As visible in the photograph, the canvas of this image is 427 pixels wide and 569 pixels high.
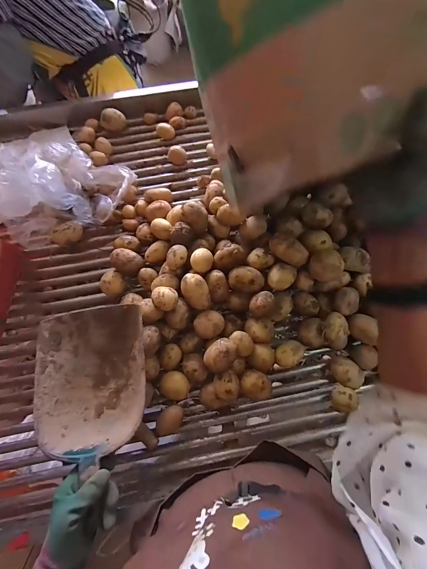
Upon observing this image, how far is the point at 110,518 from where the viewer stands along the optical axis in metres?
0.351

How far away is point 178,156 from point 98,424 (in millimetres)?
662

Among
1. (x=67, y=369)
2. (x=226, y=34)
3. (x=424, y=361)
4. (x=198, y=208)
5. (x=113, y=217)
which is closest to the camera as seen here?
(x=226, y=34)

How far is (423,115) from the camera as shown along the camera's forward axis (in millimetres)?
222

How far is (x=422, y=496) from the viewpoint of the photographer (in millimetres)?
192

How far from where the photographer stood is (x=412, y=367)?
265mm

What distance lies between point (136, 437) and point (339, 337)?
1.434 ft

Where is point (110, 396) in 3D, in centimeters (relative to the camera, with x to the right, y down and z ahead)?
(-19.1, 20.9, 47.0)

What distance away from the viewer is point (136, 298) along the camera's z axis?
0.555 metres

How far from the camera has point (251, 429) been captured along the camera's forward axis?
52.0 centimetres

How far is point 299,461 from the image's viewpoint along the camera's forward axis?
15.22 inches

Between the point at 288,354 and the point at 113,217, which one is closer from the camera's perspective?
the point at 288,354

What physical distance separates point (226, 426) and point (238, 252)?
0.372 metres

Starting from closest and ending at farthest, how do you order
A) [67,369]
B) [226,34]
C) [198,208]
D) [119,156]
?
1. [226,34]
2. [67,369]
3. [198,208]
4. [119,156]

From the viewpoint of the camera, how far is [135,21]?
0.838m

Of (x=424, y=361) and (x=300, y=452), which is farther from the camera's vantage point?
(x=300, y=452)

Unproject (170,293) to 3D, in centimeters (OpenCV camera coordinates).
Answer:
(-8.3, 1.6, 48.6)

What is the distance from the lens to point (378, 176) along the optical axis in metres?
0.272

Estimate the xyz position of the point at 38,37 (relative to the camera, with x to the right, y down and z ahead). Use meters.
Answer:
(-0.478, -0.675, 0.691)

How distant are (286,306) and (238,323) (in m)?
0.108

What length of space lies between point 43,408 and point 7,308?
0.290 m

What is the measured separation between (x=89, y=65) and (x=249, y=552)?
1111 mm
